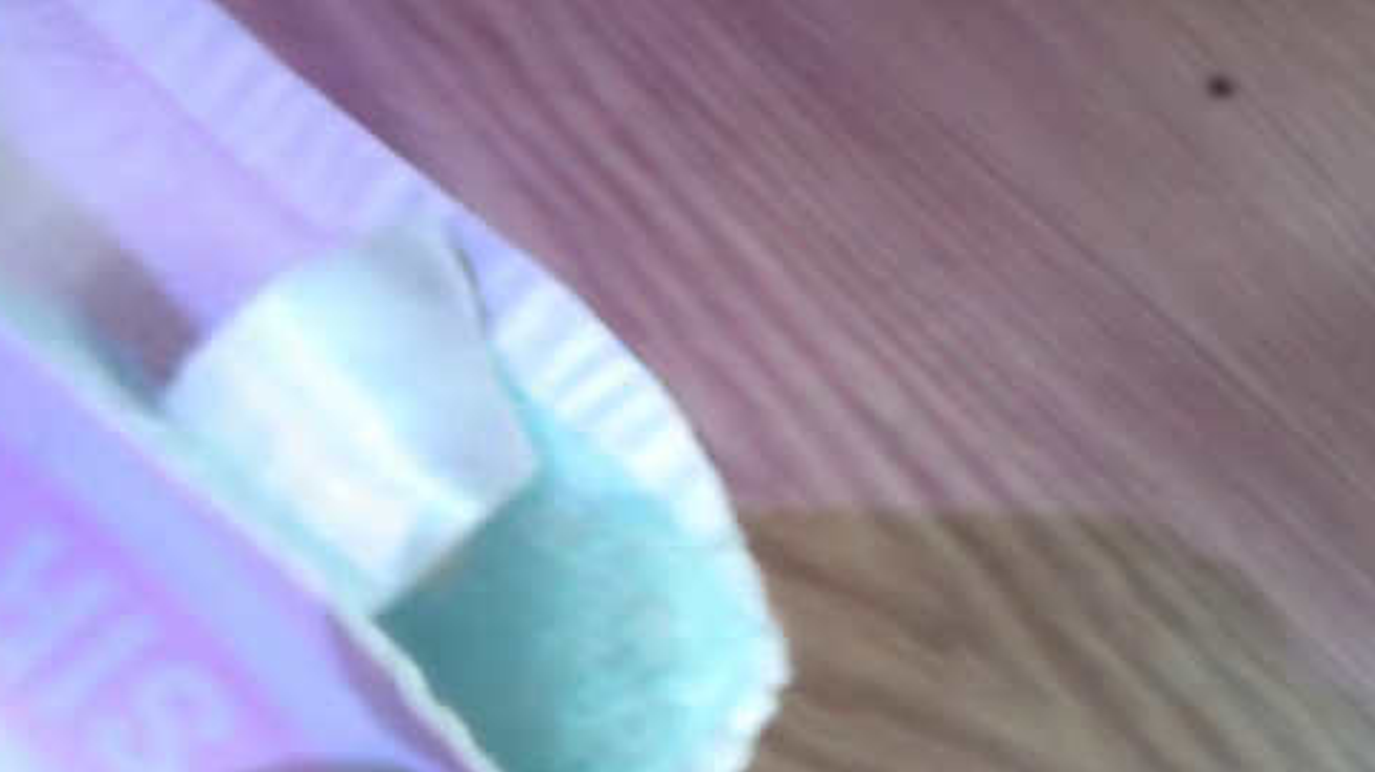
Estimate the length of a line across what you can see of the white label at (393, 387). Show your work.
Physical size ≈ 3.5 cm
Opposite edges: (269, 496), (480, 312)
Size in pixels = √((480 - 269)² + (496 - 312)²) = 280 px
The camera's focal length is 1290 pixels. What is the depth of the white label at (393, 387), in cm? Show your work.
Distance = focal length · physical size / size in pixels = 1290 · 3.5 / 280 = 16.1 cm
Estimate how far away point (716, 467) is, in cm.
16.9
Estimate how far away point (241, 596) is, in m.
0.148
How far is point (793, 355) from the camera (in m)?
0.172
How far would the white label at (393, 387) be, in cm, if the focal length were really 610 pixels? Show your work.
Distance = focal length · physical size / size in pixels = 610 · 3.5 / 280 = 7.6 cm
